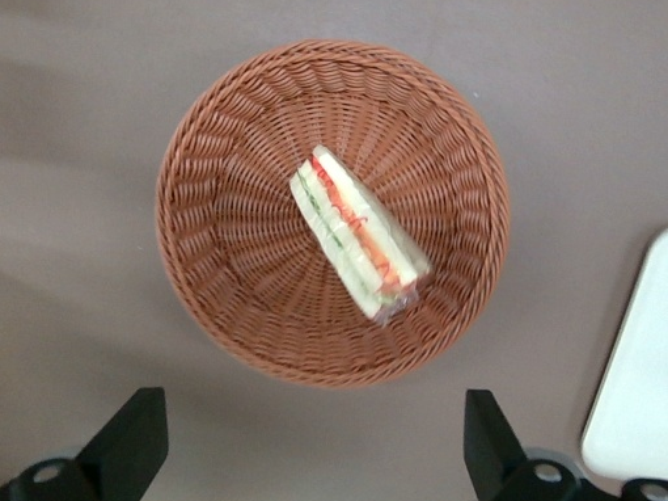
Is the point at (x=96, y=470) more remote from the camera than the point at (x=84, y=379)? Nope
Where in the image do you see the basket, and how far from the camera (in inches)? If it isn't there, say 'absent'. (x=224, y=307), 18.4 inches
is there a sandwich here Yep
Guess how far the point at (x=383, y=416) is from the lens. 20.7 inches
